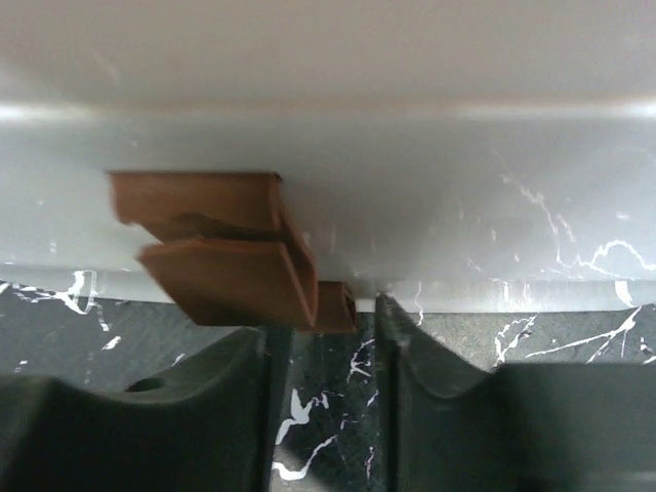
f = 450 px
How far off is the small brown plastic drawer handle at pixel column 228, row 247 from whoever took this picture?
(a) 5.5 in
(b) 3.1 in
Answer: (b) 3.1 in
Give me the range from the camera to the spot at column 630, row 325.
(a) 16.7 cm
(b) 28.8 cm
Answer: (a) 16.7 cm
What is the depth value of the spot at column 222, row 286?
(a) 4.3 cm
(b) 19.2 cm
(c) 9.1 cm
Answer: (c) 9.1 cm
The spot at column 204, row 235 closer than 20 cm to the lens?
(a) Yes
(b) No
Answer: (a) Yes
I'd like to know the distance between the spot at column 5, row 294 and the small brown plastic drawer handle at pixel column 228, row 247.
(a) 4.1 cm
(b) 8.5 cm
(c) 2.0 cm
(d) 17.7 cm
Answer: (d) 17.7 cm
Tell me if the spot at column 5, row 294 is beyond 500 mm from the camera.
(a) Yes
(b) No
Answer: (b) No
